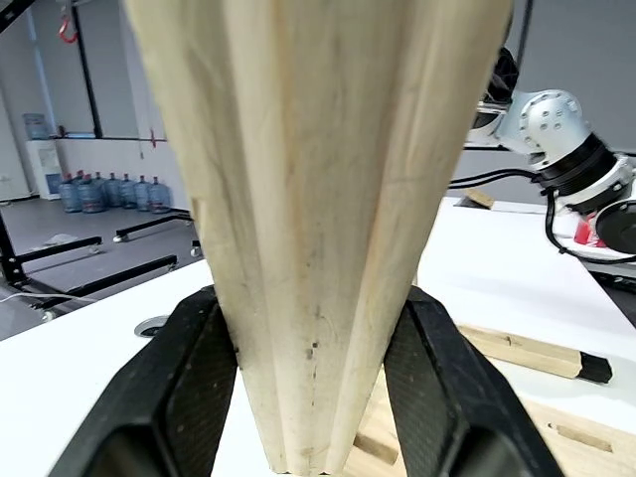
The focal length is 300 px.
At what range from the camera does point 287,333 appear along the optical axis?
68mm

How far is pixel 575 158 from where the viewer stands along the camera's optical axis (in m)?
0.316

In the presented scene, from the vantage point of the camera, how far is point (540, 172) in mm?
344

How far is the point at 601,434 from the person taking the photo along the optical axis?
23.6 centimetres

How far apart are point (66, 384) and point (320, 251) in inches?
14.38

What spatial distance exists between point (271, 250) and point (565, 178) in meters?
0.399

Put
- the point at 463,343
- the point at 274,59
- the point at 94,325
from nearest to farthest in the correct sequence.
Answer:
the point at 274,59
the point at 463,343
the point at 94,325

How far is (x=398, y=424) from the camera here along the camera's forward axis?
0.074m

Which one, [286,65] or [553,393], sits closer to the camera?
[286,65]

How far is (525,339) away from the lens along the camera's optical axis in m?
0.346

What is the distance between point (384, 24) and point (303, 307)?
0.048m

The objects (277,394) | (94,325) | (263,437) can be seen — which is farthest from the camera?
(94,325)

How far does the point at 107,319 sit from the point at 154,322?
63 mm

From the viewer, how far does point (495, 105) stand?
319mm

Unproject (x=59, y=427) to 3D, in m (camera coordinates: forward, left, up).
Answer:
(0.250, 0.217, -0.141)

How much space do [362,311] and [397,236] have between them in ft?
0.064

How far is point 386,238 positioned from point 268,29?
0.035 m

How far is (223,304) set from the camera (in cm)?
6.6

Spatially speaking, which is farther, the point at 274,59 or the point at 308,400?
the point at 308,400

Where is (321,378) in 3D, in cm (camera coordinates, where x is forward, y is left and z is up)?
(7.9, -0.1, -3.1)

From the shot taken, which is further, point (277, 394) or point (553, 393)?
point (553, 393)

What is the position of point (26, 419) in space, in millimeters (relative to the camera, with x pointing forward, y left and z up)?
(254, 251, -137)

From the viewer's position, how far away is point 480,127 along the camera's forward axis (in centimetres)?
33.3
